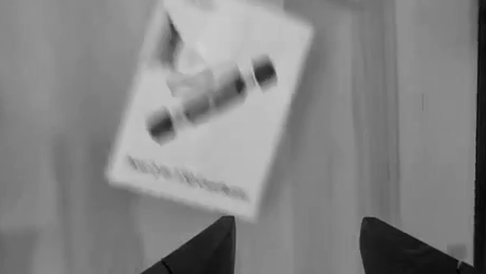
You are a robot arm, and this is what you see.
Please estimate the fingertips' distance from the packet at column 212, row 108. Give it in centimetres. 10.3 cm
